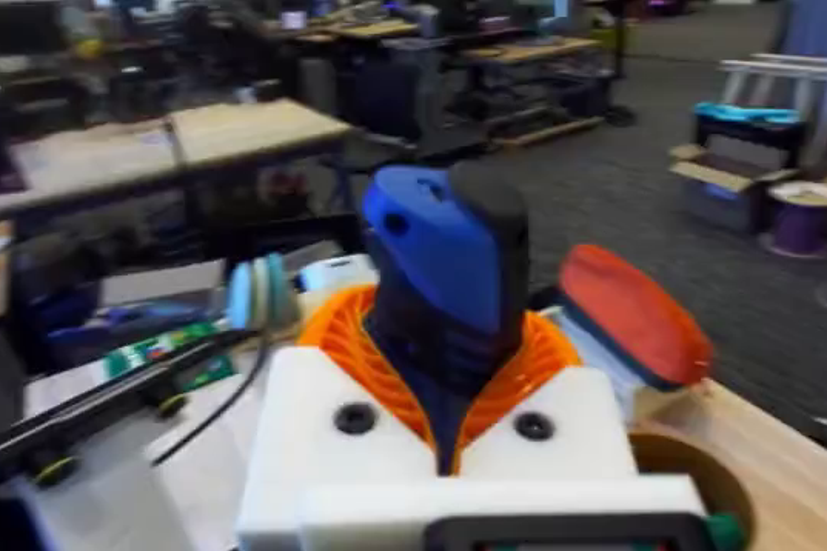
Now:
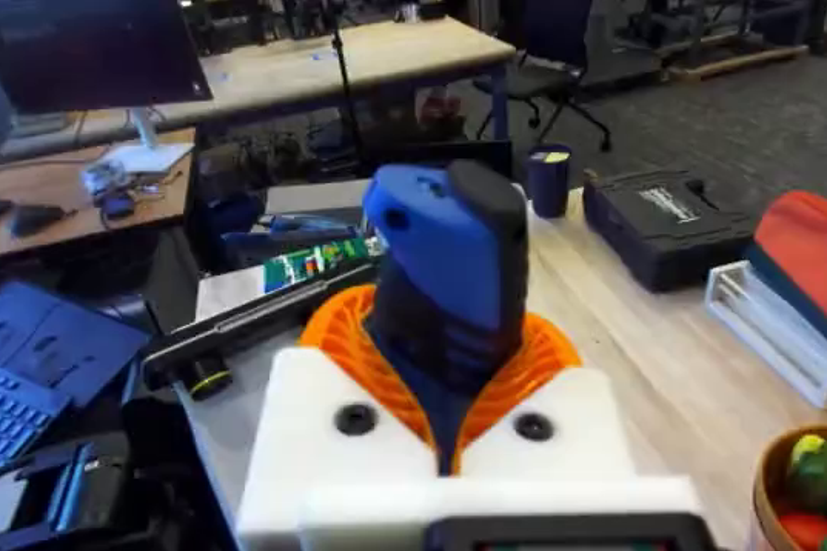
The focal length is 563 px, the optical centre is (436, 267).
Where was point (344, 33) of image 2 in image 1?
[177, 115]
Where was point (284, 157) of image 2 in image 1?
[119, 245]
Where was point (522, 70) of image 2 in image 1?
[363, 145]
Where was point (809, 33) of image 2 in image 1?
[603, 106]
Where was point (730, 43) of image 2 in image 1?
[543, 116]
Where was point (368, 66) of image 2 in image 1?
[207, 148]
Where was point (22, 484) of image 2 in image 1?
out of view
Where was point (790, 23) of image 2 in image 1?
[584, 99]
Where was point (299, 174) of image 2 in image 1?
[138, 261]
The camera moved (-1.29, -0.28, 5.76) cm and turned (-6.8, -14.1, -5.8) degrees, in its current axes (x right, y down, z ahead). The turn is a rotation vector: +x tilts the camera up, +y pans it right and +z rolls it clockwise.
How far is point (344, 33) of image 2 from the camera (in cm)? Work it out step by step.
In image 1: (177, 115)
Lens distortion: small
Corrected for the turn = (177, 115) rotated by (6.8, 14.1, 5.8) degrees = (342, 37)
Parallax in y = 37 - 33 = 4 px, too small to triangulate
Depth ≈ 263.8 cm
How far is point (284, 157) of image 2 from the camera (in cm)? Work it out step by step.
In image 1: (119, 245)
Lens distortion: small
Corrected for the turn = (119, 245) rotated by (6.8, 14.1, 5.8) degrees = (286, 160)
Parallax in y = 160 - 157 = 3 px, too small to triangulate
Depth ≈ 266.0 cm
